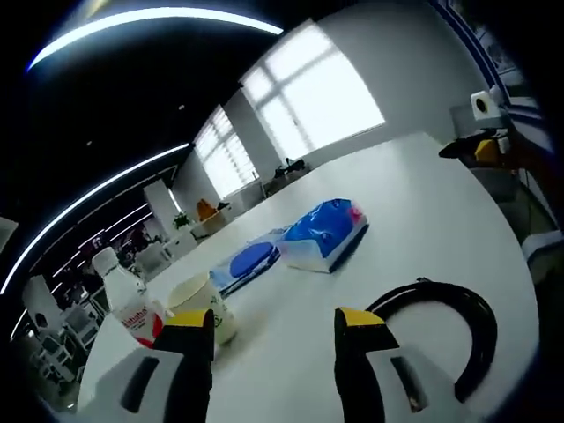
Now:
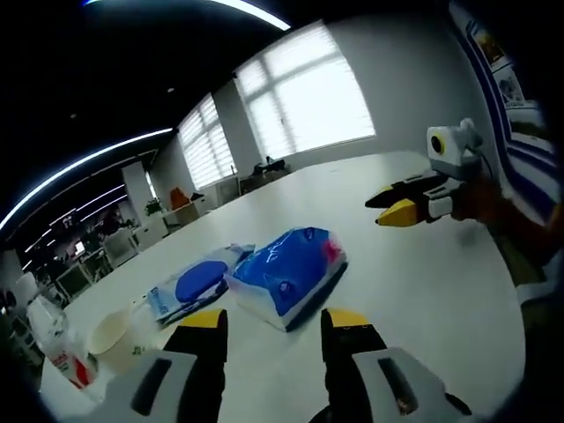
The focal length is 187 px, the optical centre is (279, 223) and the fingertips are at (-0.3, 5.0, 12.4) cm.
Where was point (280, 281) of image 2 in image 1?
[321, 232]
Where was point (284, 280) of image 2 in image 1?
[324, 232]
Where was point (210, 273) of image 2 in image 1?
[259, 251]
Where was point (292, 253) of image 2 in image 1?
[326, 215]
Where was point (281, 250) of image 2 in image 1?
[319, 214]
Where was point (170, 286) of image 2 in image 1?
[224, 268]
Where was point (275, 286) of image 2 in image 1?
[319, 236]
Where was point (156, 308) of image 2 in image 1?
[214, 286]
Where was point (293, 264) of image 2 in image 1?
[329, 222]
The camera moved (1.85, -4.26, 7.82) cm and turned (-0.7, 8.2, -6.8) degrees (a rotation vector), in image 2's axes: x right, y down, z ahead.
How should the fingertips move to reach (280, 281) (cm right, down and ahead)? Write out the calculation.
Match in image 1: (321, 232)
Lens distortion: small
With the camera's turn undone = (321, 232) rotated by (0.7, -8.2, 6.8) degrees = (292, 233)
Shift in y = 233 - 281 = -48 px
Pixels from centre = 233 - 223 = 10 px
Depth = (focal length * move down - pixels from centre * move ahead) / shift = (187 * (-4.26) - 10 * 7.82) / (-48) = (-796.62 - 78.2) / (-48) = -874.82 / (-48) = 18.2 cm
Right of the camera: about 0.1 cm
Down from the camera: about 5.9 cm
Offset = (right, down, depth) - fingertips = (0.1, 5.9, 18.2) - (-0.3, 5.0, 12.4) = (0.4, 0.9, 5.8) cm
Between the fingers? no
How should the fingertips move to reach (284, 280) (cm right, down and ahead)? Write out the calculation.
Match in image 1: (324, 232)
Lens distortion: small
With the camera's turn undone = (324, 232) rotated by (0.7, -8.2, 6.8) degrees = (295, 233)
Shift in y = 233 - 280 = -47 px
Pixels from centre = 233 - 223 = 10 px
Depth = (focal length * move down - pixels from centre * move ahead) / shift = (187 * (-4.26) - 10 * 7.82) / (-47) = (-796.62 - 78.2) / (-47) = -874.82 / (-47) = 18.6 cm
Right of the camera: about 0.5 cm
Down from the camera: about 5.9 cm
Offset = (right, down, depth) - fingertips = (0.5, 5.9, 18.6) - (-0.3, 5.0, 12.4) = (0.8, 0.9, 6.2) cm
Between the fingers? no
